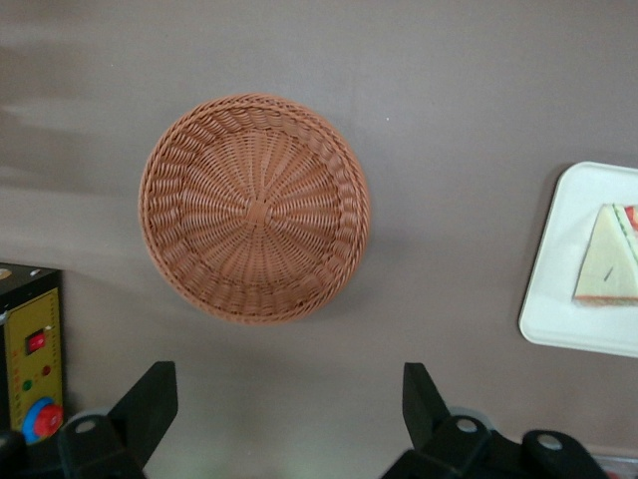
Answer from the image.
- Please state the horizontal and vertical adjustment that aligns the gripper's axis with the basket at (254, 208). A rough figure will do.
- 77 millimetres to the left, then 41 millimetres up
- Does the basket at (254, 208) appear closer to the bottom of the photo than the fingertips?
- No
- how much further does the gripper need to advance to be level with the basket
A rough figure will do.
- About 376 millimetres
